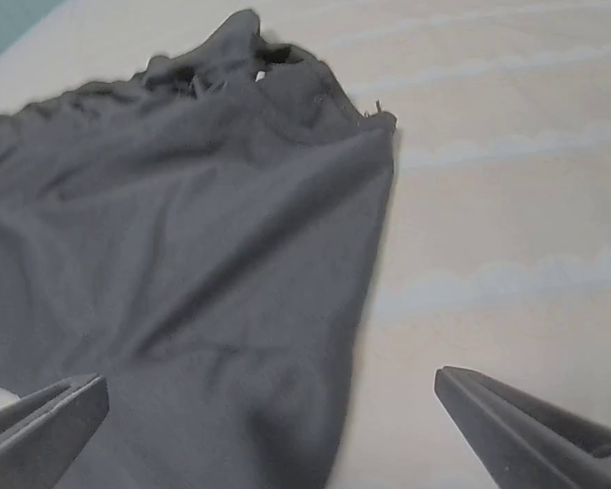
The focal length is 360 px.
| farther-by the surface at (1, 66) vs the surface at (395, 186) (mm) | 596 |
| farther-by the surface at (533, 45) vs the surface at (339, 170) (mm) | 30 |
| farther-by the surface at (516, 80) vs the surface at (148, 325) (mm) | 36 |
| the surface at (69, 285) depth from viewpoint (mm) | 195 |
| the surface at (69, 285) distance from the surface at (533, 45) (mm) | 357 |
